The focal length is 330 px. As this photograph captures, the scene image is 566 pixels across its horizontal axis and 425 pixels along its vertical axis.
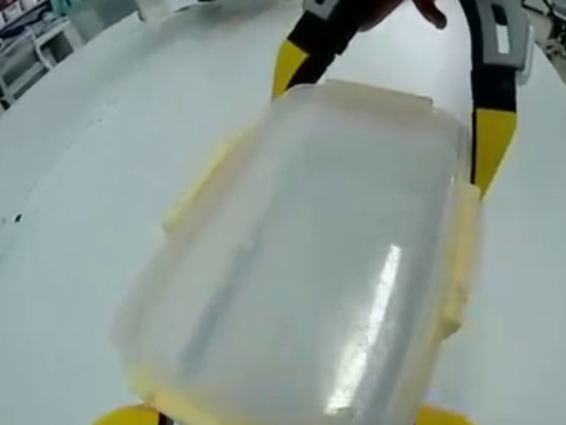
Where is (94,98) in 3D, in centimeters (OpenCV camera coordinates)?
(-29.4, -18.9, 42.9)

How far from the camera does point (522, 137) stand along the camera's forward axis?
0.791 feet

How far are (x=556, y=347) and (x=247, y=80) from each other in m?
0.38

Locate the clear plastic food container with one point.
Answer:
(309, 292)

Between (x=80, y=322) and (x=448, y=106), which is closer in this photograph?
(x=80, y=322)

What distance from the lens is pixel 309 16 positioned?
167 millimetres

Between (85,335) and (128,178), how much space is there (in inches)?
5.76

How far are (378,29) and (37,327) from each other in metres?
0.54

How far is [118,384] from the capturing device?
157mm

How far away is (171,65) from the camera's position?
1.424 feet

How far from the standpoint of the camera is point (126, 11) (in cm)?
186.2

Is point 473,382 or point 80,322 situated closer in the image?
point 473,382

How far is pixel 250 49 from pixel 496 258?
394mm

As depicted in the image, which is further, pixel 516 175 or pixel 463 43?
pixel 463 43

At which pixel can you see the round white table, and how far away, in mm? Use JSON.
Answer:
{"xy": [31, 263], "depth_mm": 232}

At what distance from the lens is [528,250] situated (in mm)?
172

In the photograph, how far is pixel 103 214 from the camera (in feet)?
0.82

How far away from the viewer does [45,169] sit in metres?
0.33

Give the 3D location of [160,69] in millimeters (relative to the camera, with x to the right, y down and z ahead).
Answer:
(-182, -220, 433)
